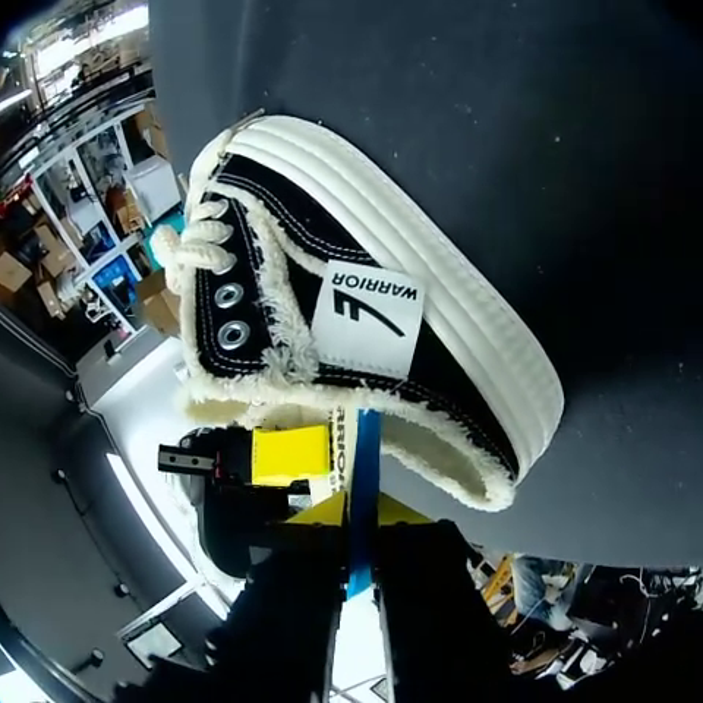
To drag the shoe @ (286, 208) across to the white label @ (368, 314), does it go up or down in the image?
down

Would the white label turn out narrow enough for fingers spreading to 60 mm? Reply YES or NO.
YES

